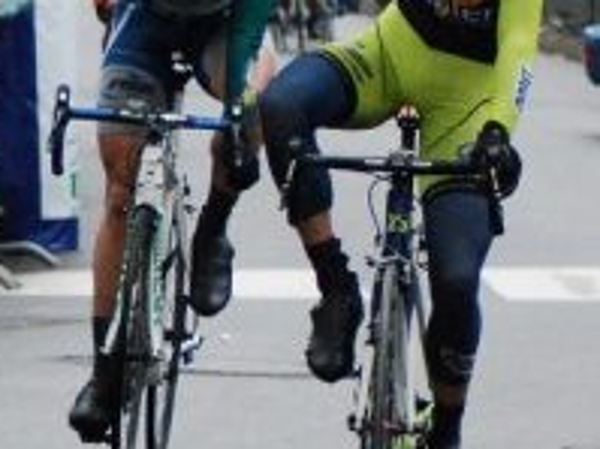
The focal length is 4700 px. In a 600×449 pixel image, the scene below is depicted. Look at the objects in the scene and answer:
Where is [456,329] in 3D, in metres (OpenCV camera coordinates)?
(0.37, 0.25, 11.16)

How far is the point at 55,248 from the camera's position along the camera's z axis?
2183 cm

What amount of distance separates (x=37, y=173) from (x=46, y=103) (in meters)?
0.59

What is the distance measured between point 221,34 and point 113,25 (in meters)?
0.32

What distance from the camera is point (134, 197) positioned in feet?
41.0

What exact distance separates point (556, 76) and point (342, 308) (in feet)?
133

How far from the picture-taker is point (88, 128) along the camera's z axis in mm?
31920

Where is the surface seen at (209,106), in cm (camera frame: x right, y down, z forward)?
(-74, -97, 3858)

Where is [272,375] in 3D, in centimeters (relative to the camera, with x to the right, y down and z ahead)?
(-9, 51, 1587)

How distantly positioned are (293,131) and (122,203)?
1.63 m

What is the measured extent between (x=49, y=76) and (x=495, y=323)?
435 centimetres

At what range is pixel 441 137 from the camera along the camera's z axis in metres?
11.4

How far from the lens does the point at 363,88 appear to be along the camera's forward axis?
11395 millimetres

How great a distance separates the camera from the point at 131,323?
1228 cm

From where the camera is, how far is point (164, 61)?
13.0 m

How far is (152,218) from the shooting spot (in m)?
12.3

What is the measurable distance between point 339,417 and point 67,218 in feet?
24.4

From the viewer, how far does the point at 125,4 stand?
1296 cm
